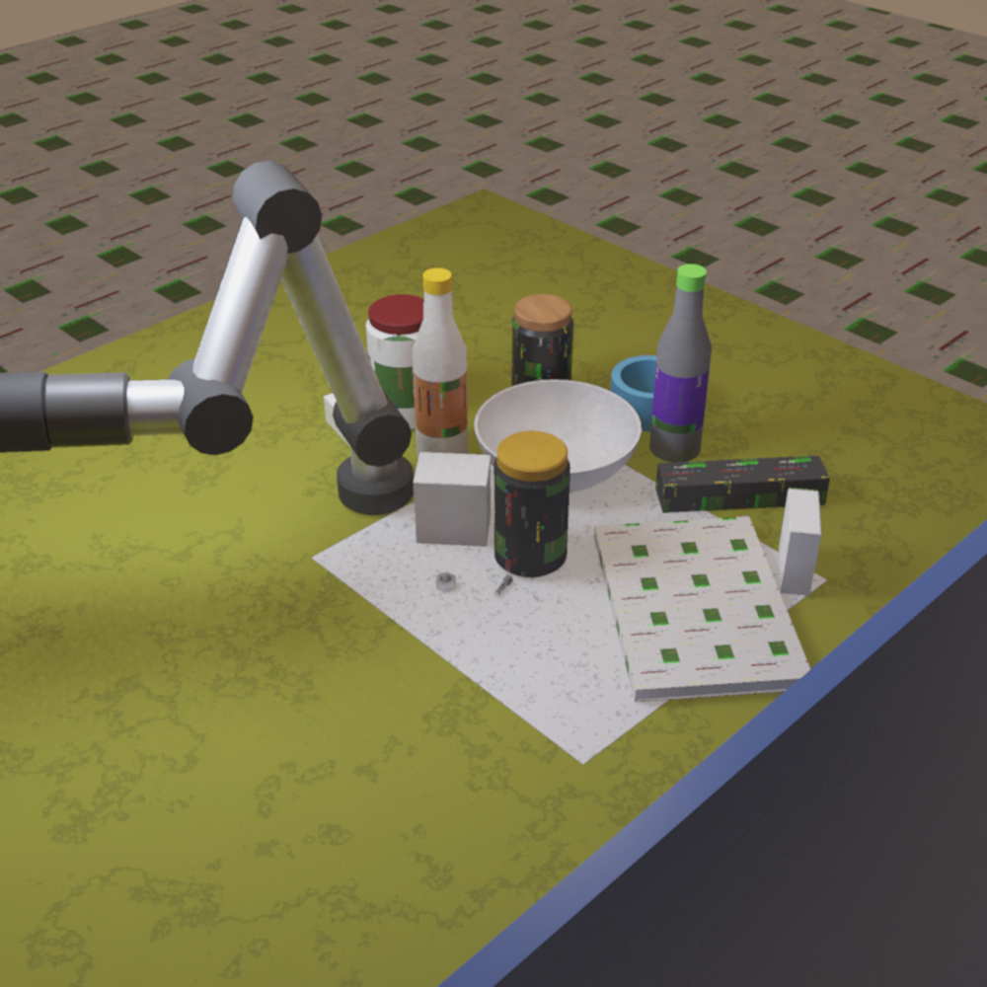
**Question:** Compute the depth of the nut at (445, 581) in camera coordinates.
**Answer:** 1.40m.

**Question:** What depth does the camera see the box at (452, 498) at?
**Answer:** 1.41m.

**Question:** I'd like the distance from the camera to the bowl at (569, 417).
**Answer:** 1.60m.

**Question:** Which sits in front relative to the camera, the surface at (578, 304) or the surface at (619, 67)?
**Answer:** The surface at (578, 304).

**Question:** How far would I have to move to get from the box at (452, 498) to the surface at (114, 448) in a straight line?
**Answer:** 0.45m.

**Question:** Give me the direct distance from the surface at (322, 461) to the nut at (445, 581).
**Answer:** 0.26m.

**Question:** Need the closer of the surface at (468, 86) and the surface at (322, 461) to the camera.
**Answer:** The surface at (322, 461).

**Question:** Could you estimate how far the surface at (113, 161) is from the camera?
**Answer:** 4.61m.

